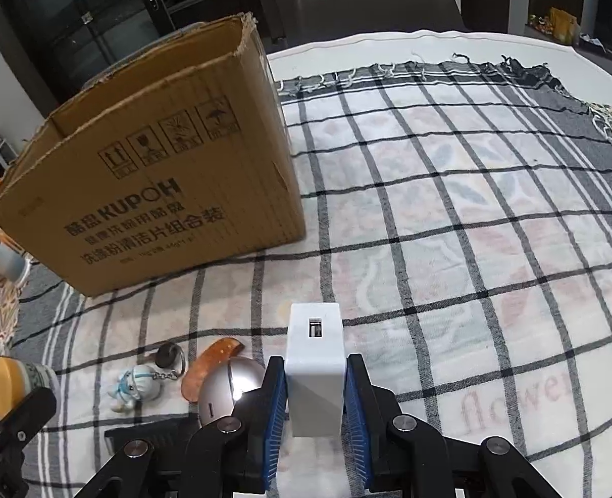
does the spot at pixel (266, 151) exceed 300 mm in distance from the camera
Nope

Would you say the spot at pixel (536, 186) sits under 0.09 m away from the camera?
Nope

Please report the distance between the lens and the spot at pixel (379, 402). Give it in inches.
Around 3.2 in

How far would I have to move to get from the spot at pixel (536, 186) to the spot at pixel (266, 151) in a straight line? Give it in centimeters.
Around 23.9 cm

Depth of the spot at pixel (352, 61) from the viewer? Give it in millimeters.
Around 426 mm

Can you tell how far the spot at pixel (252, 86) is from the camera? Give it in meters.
Around 0.136 m

